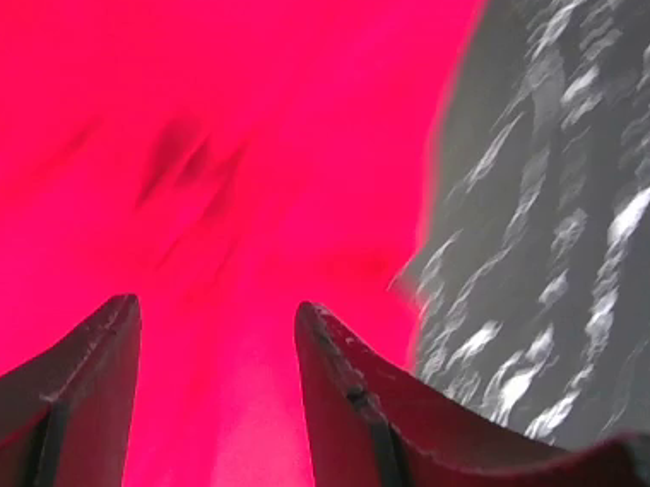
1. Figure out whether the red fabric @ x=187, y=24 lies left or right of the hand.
Easy: left.
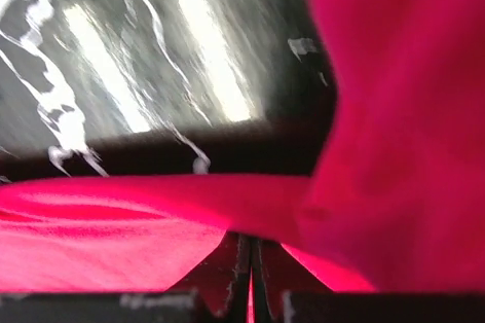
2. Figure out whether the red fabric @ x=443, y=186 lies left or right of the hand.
Easy: right.
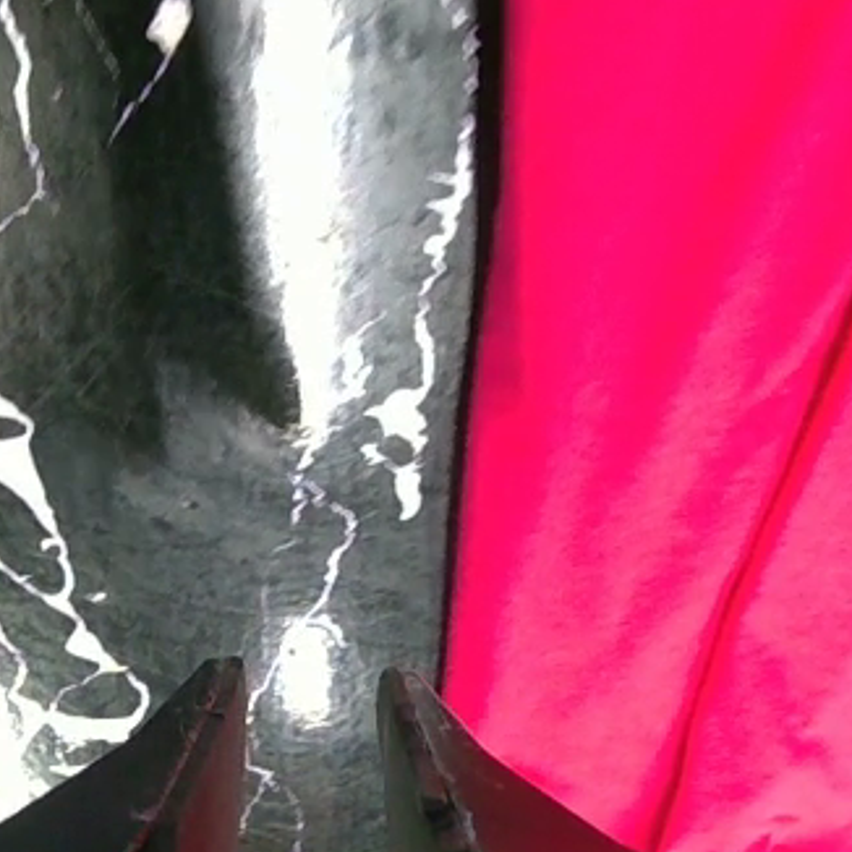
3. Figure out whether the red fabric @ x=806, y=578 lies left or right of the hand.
Easy: right.
